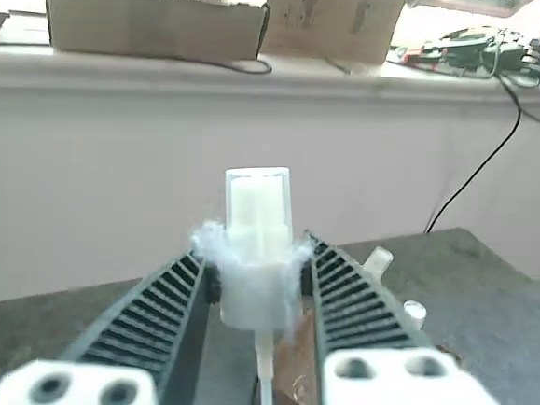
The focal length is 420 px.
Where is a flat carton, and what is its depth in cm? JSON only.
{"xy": [154, 20], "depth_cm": 34.7}
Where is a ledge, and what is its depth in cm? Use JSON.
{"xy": [135, 62], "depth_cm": 36.1}
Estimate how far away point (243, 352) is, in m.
0.458
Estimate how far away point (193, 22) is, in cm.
35.4
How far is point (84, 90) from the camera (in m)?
0.386
